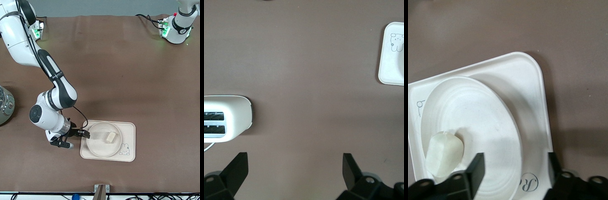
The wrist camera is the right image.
For the bun at (444, 153), the width is 5 centimeters.
The distance from the camera to the tray at (525, 79) is 20 centimeters.
The bun at (444, 153) is at a depth of 23 centimeters.
The tray at (525, 79) and the bun at (444, 153) are 16 centimeters apart.
